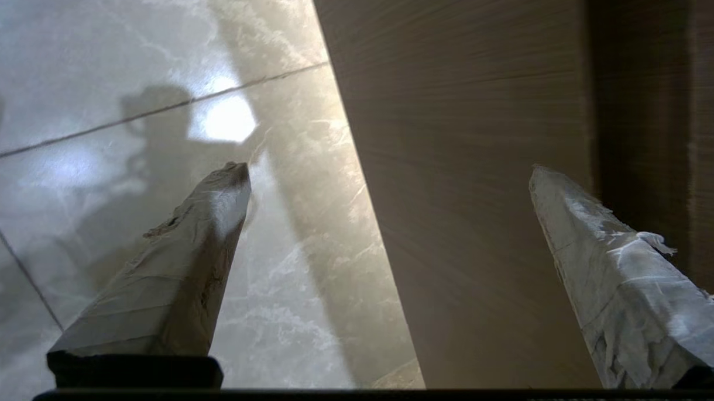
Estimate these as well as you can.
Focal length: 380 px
Distance of point (294,227) from the lens?
0.565 m
what is distance of point (0,245) to the camera
0.445 m
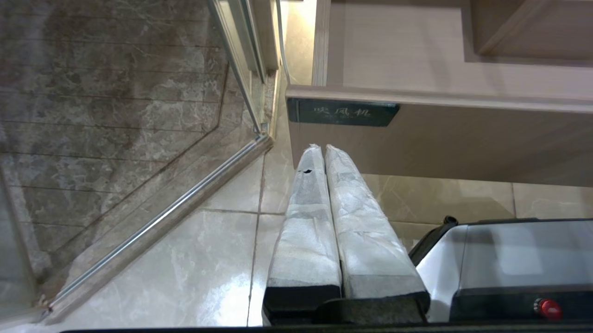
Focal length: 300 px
Distance of point (258,274) from the lens?
0.576 m
what is distance of point (508,79) to the camera
0.445 m
